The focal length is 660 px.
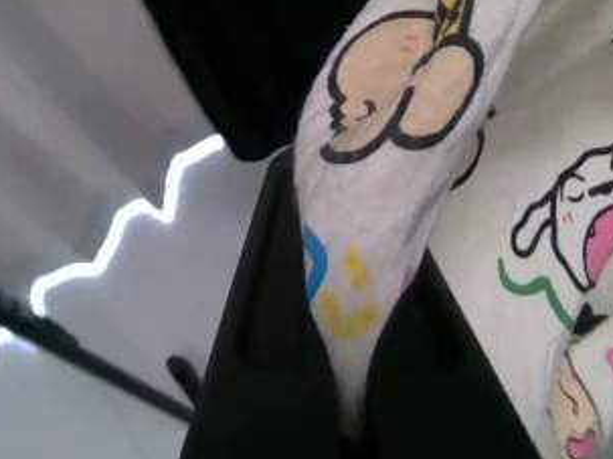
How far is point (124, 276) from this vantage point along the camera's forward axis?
138.7 centimetres

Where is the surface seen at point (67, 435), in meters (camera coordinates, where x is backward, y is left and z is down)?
(-1.253, 0.456, 0.391)

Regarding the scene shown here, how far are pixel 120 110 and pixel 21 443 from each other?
2.258 ft

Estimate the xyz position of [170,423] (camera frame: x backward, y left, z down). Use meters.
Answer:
(-1.210, 0.249, 0.351)

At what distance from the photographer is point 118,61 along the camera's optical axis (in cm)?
128.6

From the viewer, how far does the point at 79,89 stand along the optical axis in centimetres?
125.8

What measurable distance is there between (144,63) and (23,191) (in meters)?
0.36

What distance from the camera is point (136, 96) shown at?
1363 millimetres

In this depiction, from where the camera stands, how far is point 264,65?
29.62 inches

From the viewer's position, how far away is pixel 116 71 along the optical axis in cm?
129.8

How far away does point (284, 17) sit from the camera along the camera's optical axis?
0.68m

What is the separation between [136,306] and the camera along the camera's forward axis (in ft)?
4.42

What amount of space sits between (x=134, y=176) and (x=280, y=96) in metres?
0.75

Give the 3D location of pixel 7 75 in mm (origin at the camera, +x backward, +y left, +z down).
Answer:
(-1139, 541, -277)

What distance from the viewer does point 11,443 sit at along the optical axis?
4.175 ft
